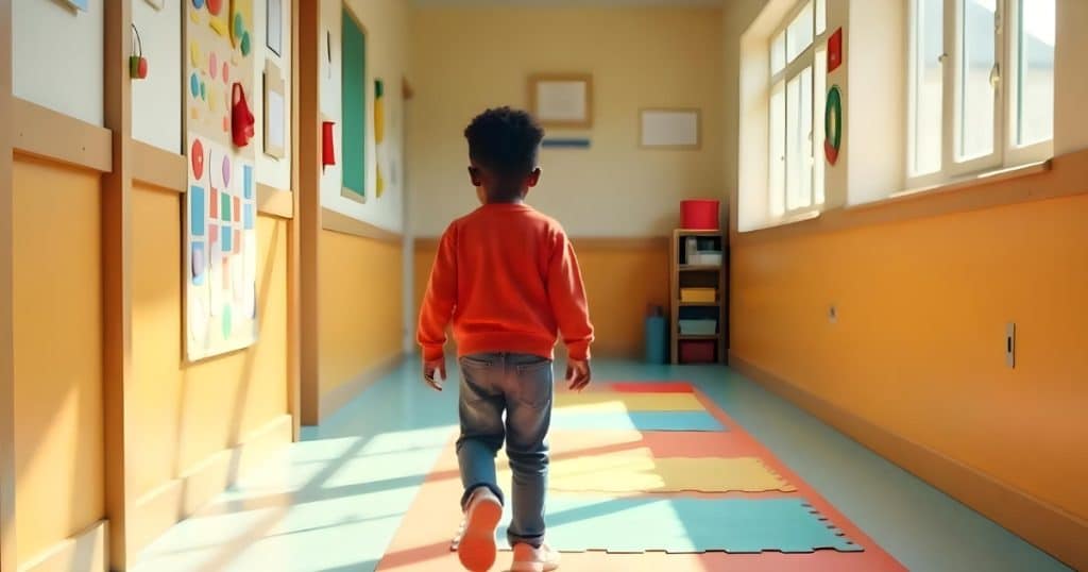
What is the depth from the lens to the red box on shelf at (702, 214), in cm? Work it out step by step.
Edges: (680, 214), (719, 214)
Actual size parallel to the image plane ≈ 27.9 cm
Size in pixels = 719 - 680 = 39 px
Focal length ≈ 860 px
Depth = focal length · actual size / size in pixels = 860 · 27.9 / 39 = 615.2 cm
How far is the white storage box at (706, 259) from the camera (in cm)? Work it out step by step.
Edges: (687, 258), (722, 258)
Actual size parallel to the image plane ≈ 24.3 cm
Size in pixels = 722 - 687 = 35 px
Depth = focal length · actual size / size in pixels = 860 · 24.3 / 35 = 597.1 cm
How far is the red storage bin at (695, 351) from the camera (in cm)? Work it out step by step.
Edges: (678, 351), (717, 351)
Actual size parallel to the image plane ≈ 27.7 cm
Size in pixels = 717 - 678 = 39 px
Depth = focal length · actual size / size in pixels = 860 · 27.7 / 39 = 610.8 cm
